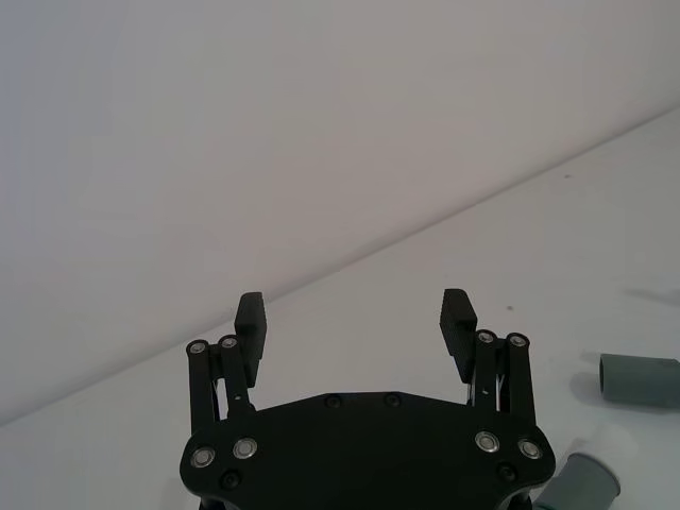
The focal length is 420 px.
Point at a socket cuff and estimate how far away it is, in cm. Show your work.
Location: (638, 378)
Endpoints: (637, 406), (642, 358)
Apparent size = sqrt((642 - 637)^2 + (406 - 358)^2) = 48 px
Actual size: about 2.7 cm
Depth = focal length * actual size / apparent size = 420 * 2.7 / 48 = 23.6 cm
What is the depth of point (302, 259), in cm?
38.6
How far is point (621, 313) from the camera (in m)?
0.300
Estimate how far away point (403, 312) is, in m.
0.322
